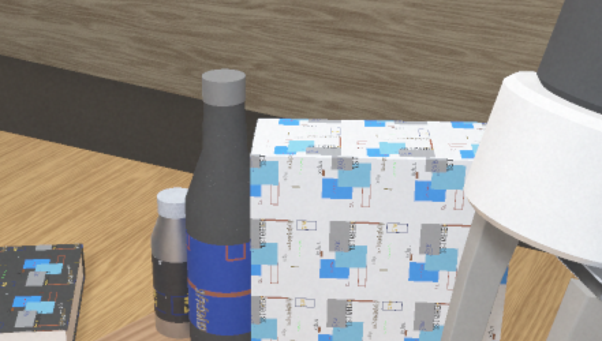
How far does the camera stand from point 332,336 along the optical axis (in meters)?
0.60

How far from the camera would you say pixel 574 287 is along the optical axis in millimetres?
353

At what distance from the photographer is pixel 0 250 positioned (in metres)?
0.85

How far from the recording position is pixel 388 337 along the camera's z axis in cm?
60.1

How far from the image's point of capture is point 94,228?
0.97 m
